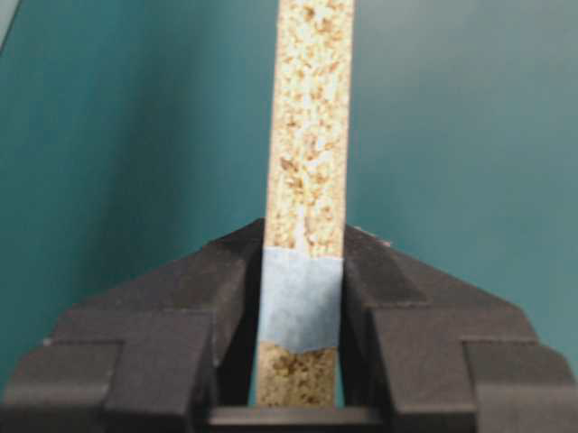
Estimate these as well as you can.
Can you tell me which is farther away, pixel 325,340 or pixel 28,137?

pixel 28,137

what is distance of pixel 50,112 to the camera

29.1 cm

What's the front-to-back distance from pixel 423,327 to pixel 229,195, relative to the camera?

18.1 cm

In three-dimensional space, how far apart are pixel 50,112 and pixel 28,137?

1.7 cm

How much is the distance from pixel 402,317 to pixel 229,195?

18.5 cm

